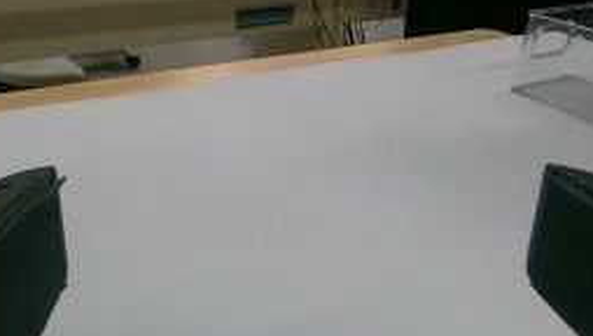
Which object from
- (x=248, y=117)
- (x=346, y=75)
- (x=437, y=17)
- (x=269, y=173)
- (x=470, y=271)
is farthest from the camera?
(x=437, y=17)

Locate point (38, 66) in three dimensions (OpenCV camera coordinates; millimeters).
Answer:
(-965, -380, 1793)

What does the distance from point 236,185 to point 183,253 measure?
7.2cm

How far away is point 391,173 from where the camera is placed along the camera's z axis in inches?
13.74

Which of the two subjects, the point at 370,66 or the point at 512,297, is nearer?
the point at 512,297

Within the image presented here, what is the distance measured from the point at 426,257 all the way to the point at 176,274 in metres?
0.130

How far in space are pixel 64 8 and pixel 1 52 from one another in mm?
208

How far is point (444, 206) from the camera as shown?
0.320 metres

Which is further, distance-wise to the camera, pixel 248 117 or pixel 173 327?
pixel 248 117

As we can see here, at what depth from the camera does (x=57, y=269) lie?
8.7 centimetres

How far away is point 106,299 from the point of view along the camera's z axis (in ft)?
0.748

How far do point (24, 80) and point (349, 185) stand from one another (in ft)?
5.904

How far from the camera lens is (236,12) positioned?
158.3 cm

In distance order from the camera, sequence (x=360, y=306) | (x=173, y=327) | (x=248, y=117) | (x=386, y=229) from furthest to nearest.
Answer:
(x=248, y=117)
(x=386, y=229)
(x=360, y=306)
(x=173, y=327)

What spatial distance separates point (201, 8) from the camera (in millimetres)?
1518

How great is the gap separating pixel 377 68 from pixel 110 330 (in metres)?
0.398

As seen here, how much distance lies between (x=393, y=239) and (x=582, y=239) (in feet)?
0.655

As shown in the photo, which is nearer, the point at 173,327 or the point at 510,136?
the point at 173,327

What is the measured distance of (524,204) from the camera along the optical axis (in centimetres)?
32.9

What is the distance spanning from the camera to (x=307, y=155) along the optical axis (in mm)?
364

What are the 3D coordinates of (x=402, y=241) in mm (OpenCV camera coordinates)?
(57, 40, 286)

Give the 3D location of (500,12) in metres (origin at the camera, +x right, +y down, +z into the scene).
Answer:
(0.606, -0.467, 1.578)

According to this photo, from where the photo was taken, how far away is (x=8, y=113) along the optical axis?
38.4cm
